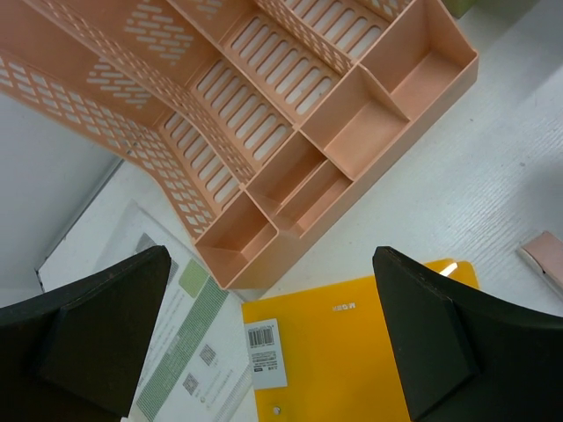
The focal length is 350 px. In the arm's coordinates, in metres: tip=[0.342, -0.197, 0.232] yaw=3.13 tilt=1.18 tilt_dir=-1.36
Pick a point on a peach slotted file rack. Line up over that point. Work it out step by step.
Peach slotted file rack: at (265, 110)
Where the gripper would land: (384, 279)
Offset right in the picture ≈ -0.137 m
Offset up in the picture ≈ 0.222 m
Picture right, in the arm's axes = (cos(yaw), sin(yaw)) = (cos(3.13), sin(3.13)) = (-1.000, 0.012)
Picture up, in the arm's axes = (-sin(yaw), cos(yaw)) = (-0.012, -1.000)
Move = offset right × picture right + offset up × picture up = -0.137 × (-1.000, 0.012) + 0.222 × (-0.012, -1.000) = (0.134, -0.224) m
Target = tip + move = (0.342, -0.197) + (0.134, -0.224) = (0.476, -0.421) m
Distance to move = √(0.134² + (-0.224)²) = 0.261 m
Lined up already (within 0.02 m)? 0.261 ≥ 0.02, so no
